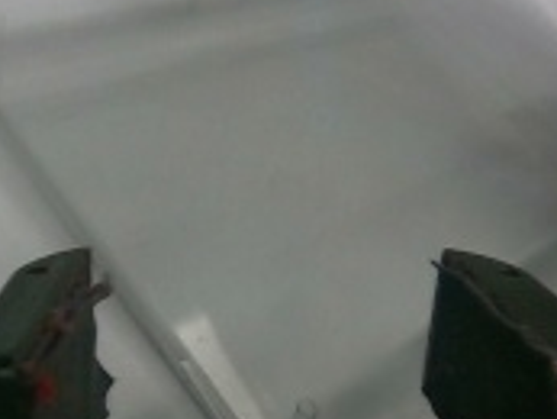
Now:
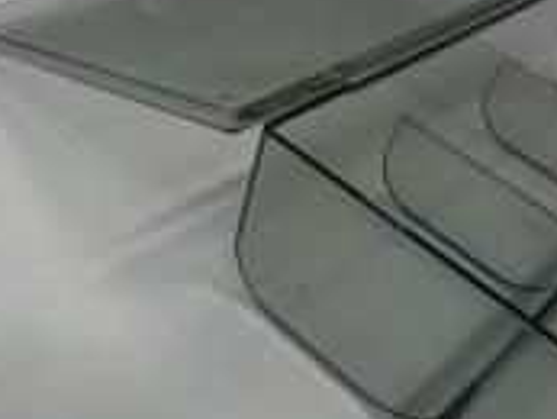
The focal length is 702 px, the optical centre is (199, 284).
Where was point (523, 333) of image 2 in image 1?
on the gripper
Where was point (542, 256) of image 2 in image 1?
out of view
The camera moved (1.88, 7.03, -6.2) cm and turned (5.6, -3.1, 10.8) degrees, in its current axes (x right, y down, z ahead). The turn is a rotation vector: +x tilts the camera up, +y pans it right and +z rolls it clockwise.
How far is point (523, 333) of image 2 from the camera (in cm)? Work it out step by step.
In image 1: it moves with the camera, so can't triangulate
Estimated depth ≈ 11.7 cm
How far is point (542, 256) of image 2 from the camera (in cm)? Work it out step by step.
In image 1: out of view, so can't triangulate
Estimated depth ≈ 19.5 cm
